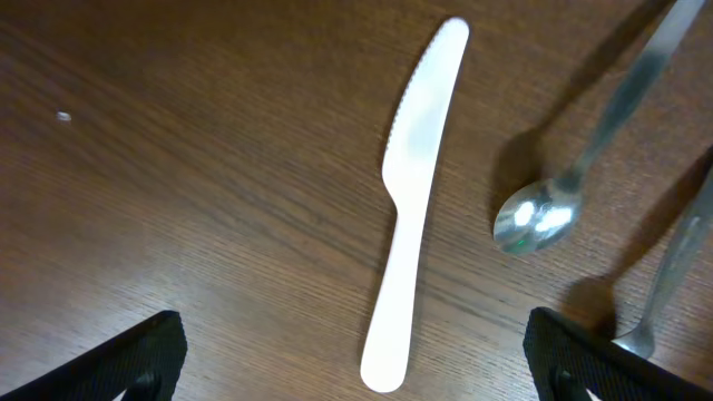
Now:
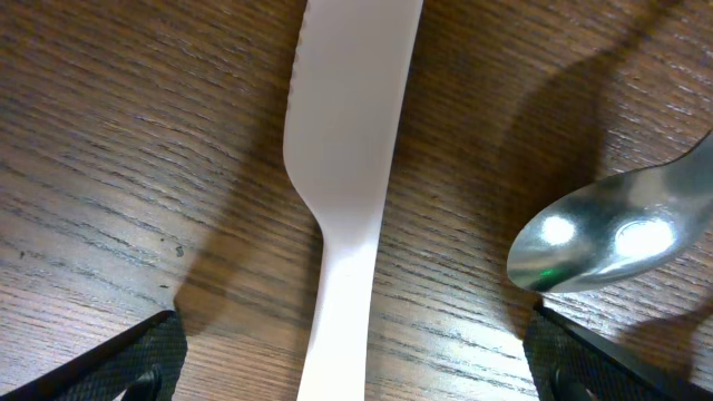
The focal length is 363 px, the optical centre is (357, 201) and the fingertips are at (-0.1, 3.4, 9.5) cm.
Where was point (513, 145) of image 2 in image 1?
[492, 171]
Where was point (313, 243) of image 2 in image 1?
[390, 219]
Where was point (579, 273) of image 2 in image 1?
[533, 242]
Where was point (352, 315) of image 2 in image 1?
[408, 264]
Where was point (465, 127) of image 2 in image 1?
[469, 161]
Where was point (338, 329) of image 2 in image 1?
[399, 273]
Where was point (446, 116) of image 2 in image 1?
[459, 155]
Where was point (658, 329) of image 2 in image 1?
[589, 285]
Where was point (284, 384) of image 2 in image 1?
[362, 313]
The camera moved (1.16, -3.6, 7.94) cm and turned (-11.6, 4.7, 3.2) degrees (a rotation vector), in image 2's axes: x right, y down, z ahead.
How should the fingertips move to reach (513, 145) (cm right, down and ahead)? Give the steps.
Same point in image 1: (492, 171)
Lens distortion: small
With the camera's turn undone = (492, 171) rotated by (11.6, -4.7, -3.2) degrees = (460, 90)
Disparity in y = 90 - 145 = -55 px
Pixels from centre = 90 - 201 = -111 px
Depth = (focal length × move down - pixels from centre × move ahead) / disparity = (363 × (-3.6) - (-111) × 7.94) / (-55) = (-1306.8 - (-881.34)) / (-55) = -425.46 / (-55) = 7.7 cm
Right of the camera = (x - centre x) × depth / focal length = (513 - 357) × 7.7 / 363 = 3.3 cm
Down from the camera = (y - centre y) × depth / focal length = (145 - 201) × 7.7 / 363 = -1.2 cm
From the fingertips = (right, down, depth) - fingertips = (3.3, -1.2, 7.7) - (-0.1, 3.4, 9.5) = (3.4, -4.6, -1.8) cm
Would the fingertips close on that exact spot? no
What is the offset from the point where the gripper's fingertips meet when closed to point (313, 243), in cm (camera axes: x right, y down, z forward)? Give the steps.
Same point in image 1: (390, 219)
Lens distortion: small
With the camera's turn undone = (390, 219) rotated by (11.6, -4.7, -3.2) degrees = (359, 144)
Disparity in y = 144 - 243 = -99 px
Pixels from centre = 144 - 201 = -57 px
Depth = (focal length × move down - pixels from centre × move ahead) / disparity = (363 × (-3.6) - (-57) × 7.94) / (-99) = (-1306.8 - (-452.58)) / (-99) = -854.22 / (-99) = 8.6 cm
Right of the camera = (x - centre x) × depth / focal length = (313 - 357) × 8.6 / 363 = -1.0 cm
Down from the camera = (y - centre y) × depth / focal length = (243 - 201) × 8.6 / 363 = 1.0 cm
From the fingertips = (right, down, depth) - fingertips = (-1.0, 1.0, 8.6) - (-0.1, 3.4, 9.5) = (-0.9, -2.4, -0.9) cm
Would the fingertips close on that exact spot? no
